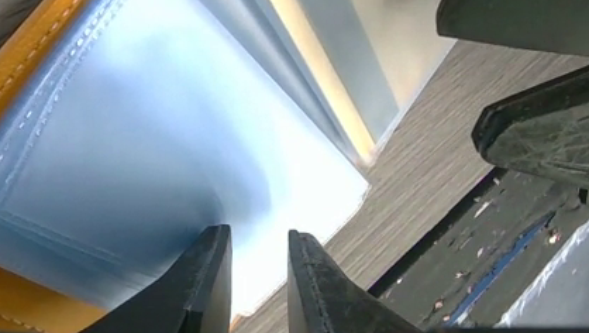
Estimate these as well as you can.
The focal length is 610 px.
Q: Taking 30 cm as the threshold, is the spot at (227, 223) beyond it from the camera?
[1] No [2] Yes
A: [1]
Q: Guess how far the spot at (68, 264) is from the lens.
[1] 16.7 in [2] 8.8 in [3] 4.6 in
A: [3]
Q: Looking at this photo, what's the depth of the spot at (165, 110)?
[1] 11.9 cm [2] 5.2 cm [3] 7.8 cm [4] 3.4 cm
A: [1]
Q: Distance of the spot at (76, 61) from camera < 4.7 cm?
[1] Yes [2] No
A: [2]
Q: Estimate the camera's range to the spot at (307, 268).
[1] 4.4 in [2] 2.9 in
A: [1]
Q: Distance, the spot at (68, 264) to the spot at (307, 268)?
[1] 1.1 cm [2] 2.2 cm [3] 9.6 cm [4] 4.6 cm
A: [4]
